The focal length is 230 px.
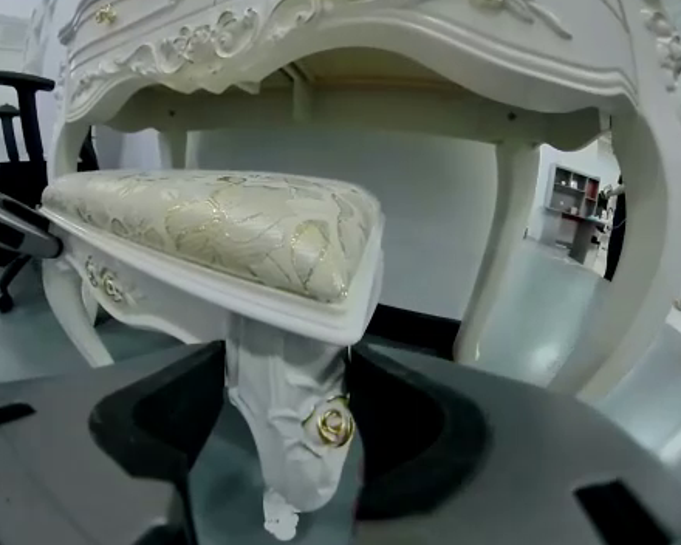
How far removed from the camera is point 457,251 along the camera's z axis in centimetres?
56.3

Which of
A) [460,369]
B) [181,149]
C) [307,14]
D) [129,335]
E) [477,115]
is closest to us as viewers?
[460,369]

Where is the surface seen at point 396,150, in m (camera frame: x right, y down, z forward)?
(0.139, -0.271, 0.497)

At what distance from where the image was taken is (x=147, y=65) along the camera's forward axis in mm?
141

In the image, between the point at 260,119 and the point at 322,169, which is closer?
the point at 260,119

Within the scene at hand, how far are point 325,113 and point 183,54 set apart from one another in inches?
13.23

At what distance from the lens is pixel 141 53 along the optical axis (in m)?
0.134

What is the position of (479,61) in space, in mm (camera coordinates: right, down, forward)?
(97, -125, 108)

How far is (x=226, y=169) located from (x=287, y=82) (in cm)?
33.8

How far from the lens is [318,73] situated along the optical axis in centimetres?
33.6

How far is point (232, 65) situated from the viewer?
14.2cm

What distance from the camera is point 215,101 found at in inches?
17.26

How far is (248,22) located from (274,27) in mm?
30

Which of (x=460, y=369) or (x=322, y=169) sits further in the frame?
(x=322, y=169)

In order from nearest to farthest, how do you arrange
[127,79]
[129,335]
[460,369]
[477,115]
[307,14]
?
[460,369] → [307,14] → [127,79] → [477,115] → [129,335]

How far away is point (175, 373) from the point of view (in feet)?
0.197

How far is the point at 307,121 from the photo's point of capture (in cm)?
41.4

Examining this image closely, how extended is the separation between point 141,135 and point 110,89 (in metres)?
0.706

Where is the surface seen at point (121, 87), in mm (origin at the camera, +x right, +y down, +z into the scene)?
(-280, -240, 161)

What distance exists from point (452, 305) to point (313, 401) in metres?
0.618

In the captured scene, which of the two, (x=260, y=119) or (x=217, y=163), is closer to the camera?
(x=260, y=119)

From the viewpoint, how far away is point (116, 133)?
24.14 inches

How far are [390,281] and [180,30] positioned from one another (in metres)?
0.647
